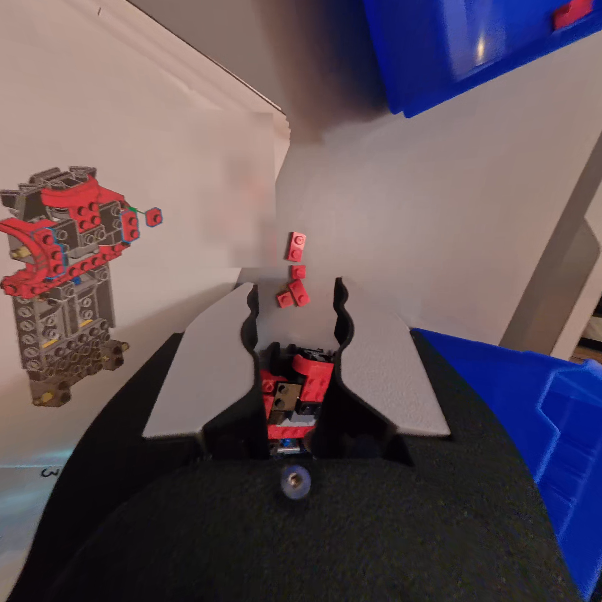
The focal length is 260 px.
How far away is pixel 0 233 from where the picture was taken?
0.094 metres

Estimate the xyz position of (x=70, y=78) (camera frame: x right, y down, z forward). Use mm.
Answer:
(-85, -82, 96)

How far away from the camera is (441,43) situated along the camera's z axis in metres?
0.097

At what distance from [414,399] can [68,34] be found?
0.169 m

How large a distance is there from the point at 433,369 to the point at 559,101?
311mm

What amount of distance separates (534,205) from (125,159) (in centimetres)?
33.0

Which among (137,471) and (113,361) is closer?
(137,471)

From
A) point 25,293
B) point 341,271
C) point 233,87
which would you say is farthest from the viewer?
point 341,271

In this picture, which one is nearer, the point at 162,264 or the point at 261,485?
the point at 261,485

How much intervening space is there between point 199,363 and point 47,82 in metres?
0.115

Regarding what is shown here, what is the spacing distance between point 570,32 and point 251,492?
0.148m

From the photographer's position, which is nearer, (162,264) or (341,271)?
(162,264)

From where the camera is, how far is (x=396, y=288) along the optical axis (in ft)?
0.641

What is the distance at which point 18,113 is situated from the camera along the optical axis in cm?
9.2

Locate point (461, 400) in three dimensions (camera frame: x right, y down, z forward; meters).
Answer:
(0.043, 0.027, 0.068)

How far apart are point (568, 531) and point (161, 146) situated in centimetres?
42.0

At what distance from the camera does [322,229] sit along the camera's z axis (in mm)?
158

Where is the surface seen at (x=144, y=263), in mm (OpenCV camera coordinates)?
(-70, -16, 116)

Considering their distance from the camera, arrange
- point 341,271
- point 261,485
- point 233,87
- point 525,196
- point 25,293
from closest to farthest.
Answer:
point 261,485 < point 25,293 < point 233,87 < point 341,271 < point 525,196

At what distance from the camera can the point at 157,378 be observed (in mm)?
75

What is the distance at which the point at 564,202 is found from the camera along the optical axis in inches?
10.65

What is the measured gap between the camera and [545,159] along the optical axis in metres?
0.240

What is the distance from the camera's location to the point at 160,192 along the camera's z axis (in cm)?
11.4
